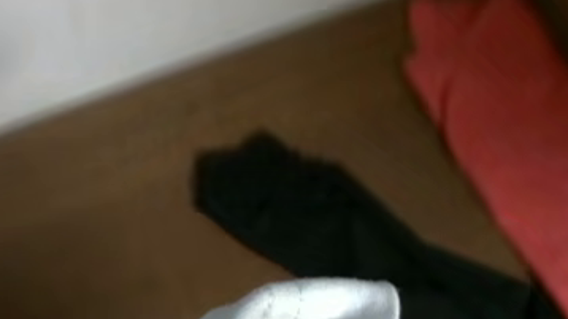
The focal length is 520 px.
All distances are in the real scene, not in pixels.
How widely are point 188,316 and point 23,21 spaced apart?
1.159ft

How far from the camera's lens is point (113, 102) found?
642 mm

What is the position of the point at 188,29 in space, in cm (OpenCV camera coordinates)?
(-11.8, -15.7, 62.3)

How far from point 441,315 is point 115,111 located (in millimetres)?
438

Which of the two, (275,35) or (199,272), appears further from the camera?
(275,35)

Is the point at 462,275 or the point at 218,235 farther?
the point at 218,235

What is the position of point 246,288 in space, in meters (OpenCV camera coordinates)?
(-0.039, 0.132, 0.523)

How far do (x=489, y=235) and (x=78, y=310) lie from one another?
431 millimetres

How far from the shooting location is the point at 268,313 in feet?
0.289

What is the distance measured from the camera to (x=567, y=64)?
2.130 feet

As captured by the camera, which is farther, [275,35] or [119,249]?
[275,35]

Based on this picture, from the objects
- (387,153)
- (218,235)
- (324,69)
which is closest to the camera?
(218,235)

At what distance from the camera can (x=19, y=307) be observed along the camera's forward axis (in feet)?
1.686

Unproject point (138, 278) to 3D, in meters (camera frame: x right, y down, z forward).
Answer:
(-0.155, 0.127, 0.529)

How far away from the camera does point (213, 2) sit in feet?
1.986

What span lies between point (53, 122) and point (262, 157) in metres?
0.275

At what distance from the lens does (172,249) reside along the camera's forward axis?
544mm

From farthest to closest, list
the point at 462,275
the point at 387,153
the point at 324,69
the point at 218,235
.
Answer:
the point at 324,69, the point at 387,153, the point at 218,235, the point at 462,275

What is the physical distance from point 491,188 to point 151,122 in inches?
15.33

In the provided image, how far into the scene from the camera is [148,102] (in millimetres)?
641

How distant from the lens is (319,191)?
565 mm

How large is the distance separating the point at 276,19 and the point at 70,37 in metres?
0.256

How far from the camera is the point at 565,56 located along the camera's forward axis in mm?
661
